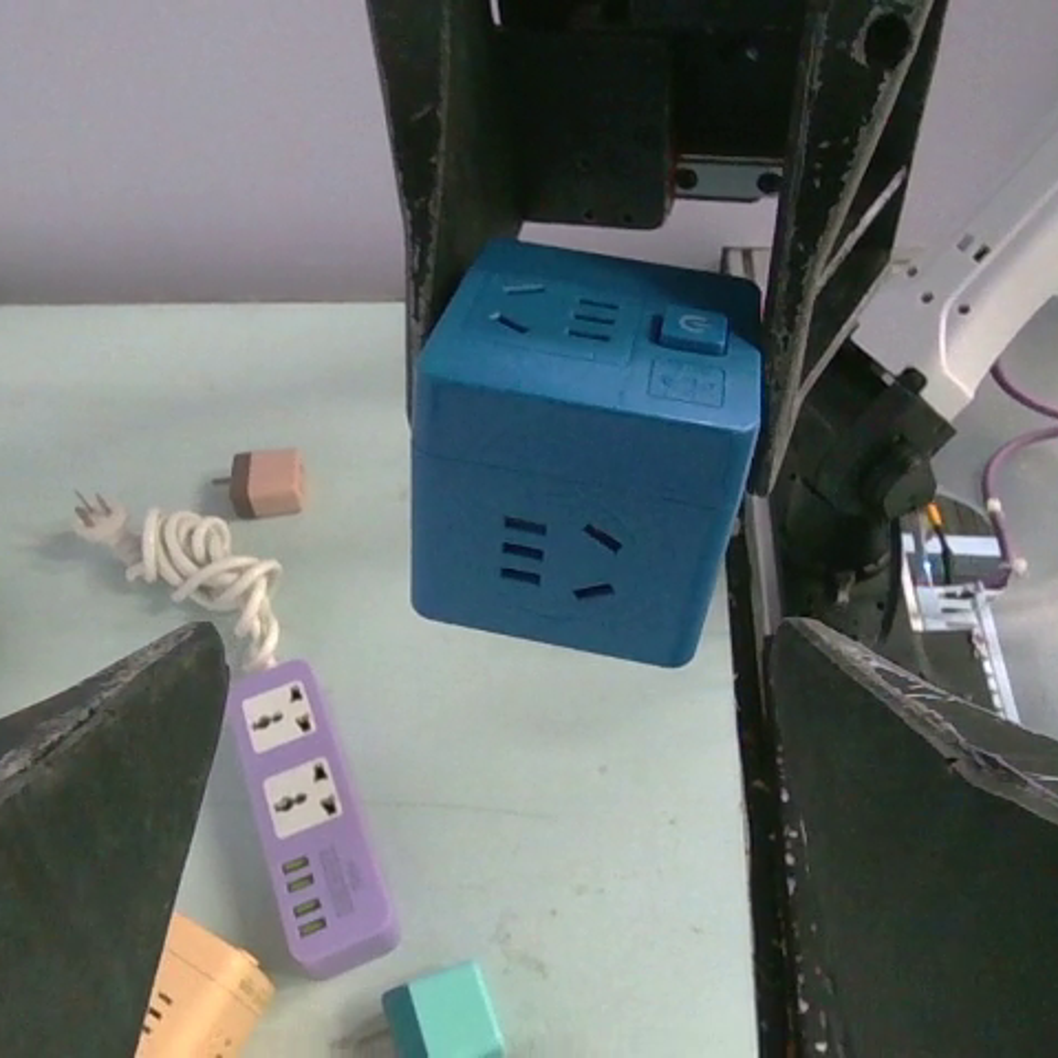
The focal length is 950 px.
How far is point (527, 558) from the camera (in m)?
0.177
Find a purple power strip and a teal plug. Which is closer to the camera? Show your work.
Purple power strip: at (307, 805), depth ≈ 46.9 cm
Teal plug: at (455, 1015), depth ≈ 40.8 cm
Comparison: 40.8 < 46.9
Closer to the camera: teal plug
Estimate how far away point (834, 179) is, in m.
0.167
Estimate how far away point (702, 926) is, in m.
0.450
